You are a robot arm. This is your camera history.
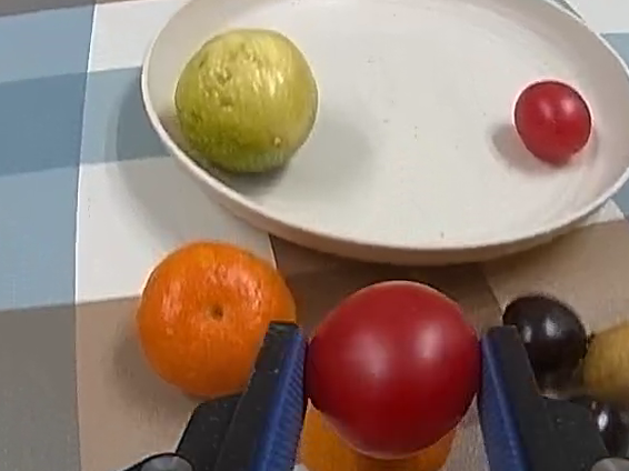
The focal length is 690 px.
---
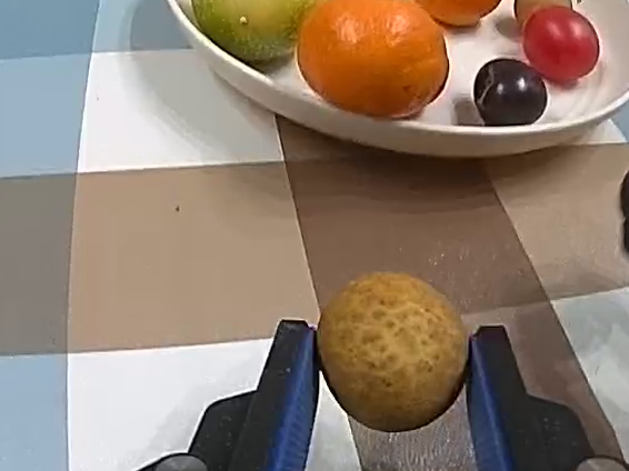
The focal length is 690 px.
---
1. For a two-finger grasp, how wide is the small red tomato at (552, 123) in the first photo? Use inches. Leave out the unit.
1.5
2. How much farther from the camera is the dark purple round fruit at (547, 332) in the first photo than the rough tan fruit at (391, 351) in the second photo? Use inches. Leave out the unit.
3.8
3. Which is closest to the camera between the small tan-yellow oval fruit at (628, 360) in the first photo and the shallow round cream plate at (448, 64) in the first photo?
small tan-yellow oval fruit
